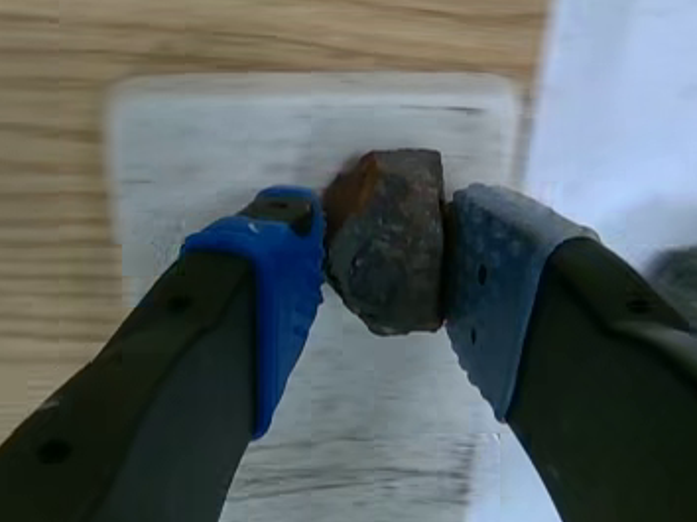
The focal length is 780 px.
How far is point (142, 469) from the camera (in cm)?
8.0
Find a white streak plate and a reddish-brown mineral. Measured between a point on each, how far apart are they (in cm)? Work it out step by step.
White streak plate: at (361, 420), depth ≈ 13.6 cm
Reddish-brown mineral: at (390, 243), depth ≈ 13.0 cm
Offset in the image plane ≈ 3.2 cm
Depth offset = 13.6 - 13.0 = 0.6 cm
Straight-line distance = √(offset in the image plane² + depth offset²) = √(3.2² + 0.6²) = 3.3 cm
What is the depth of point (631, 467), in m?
0.093
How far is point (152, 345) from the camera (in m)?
0.092
